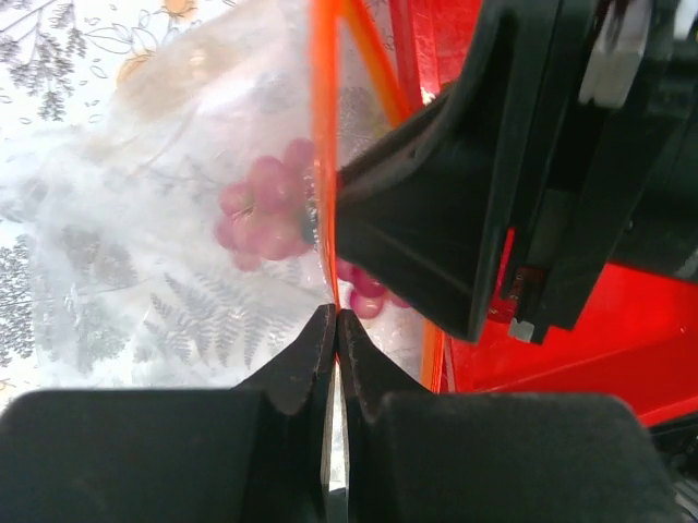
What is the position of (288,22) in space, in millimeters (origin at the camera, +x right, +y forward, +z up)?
(-34, 278, 159)

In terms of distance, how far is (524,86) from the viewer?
0.250ft

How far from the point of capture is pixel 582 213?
9.0cm

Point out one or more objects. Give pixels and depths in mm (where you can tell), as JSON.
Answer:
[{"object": "grapes", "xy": [262, 213], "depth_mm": 303}, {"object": "zipper", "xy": [322, 163]}]

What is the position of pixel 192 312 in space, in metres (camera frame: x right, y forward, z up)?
(-0.107, 0.309, -0.034)

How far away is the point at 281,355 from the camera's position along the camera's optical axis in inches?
3.83

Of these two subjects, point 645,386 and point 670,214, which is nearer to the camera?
point 670,214

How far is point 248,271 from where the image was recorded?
0.31 m

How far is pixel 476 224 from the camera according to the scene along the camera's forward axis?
118 millimetres

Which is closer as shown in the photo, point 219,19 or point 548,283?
point 548,283

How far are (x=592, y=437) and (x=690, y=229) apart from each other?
8.5 cm

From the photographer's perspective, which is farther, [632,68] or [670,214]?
[670,214]

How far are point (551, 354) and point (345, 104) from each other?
0.922ft

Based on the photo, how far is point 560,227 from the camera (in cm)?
10.2

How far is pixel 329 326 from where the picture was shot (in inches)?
4.77

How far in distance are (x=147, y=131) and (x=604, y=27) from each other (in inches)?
10.61

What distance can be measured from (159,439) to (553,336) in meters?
0.41

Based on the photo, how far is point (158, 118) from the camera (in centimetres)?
27.5
